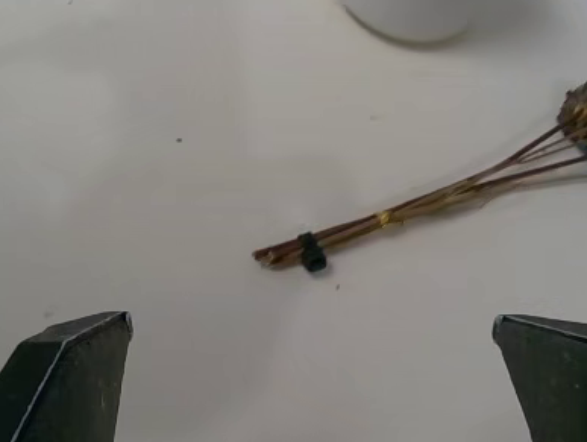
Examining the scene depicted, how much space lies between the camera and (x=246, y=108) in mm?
256

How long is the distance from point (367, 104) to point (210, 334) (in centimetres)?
12.8

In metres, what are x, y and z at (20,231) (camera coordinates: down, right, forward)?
(0.004, -0.098, 0.210)

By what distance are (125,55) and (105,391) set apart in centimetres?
20.0

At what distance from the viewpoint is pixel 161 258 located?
0.703 ft

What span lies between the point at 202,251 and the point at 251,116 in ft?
0.22

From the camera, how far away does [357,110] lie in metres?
0.27

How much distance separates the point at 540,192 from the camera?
0.866ft

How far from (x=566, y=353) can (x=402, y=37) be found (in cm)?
23.3

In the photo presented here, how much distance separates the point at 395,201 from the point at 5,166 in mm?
152

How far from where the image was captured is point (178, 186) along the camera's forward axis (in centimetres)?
23.1

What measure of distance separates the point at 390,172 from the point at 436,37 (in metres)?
0.08

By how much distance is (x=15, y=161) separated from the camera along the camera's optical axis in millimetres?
224

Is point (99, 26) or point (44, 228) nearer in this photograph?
point (44, 228)

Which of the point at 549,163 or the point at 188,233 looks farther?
the point at 549,163

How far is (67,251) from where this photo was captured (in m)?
0.21

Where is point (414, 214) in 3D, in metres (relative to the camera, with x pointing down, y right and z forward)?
(-0.002, 0.048, 0.243)

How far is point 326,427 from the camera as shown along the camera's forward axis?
0.19 metres

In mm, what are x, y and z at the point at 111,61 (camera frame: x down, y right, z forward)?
(-67, -77, 255)

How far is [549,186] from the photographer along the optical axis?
266 millimetres

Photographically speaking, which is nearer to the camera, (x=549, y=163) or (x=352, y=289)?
(x=352, y=289)
